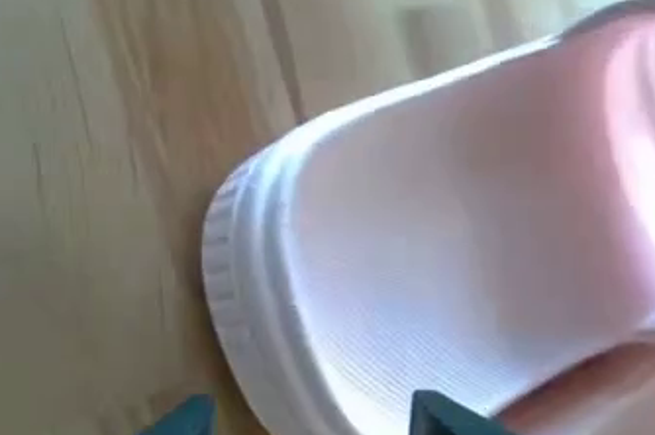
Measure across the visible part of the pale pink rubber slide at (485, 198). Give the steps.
Physical size ≈ 8.6 cm
Edge pixels: (437, 77), (557, 375)
Size in the image = √((557 - 437)² + (375 - 77)²) = 321 px
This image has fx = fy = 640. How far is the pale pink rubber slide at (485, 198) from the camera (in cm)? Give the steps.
Depth = focal length × physical size / size in the image = 640 × 8.6 / 321 = 17.1 cm
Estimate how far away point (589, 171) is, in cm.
17.8
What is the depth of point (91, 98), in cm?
12.9
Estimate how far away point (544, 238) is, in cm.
17.5
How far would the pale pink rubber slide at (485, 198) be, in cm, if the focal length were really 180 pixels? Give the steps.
Depth = focal length × physical size / size in the image = 180 × 8.6 / 321 = 4.8 cm
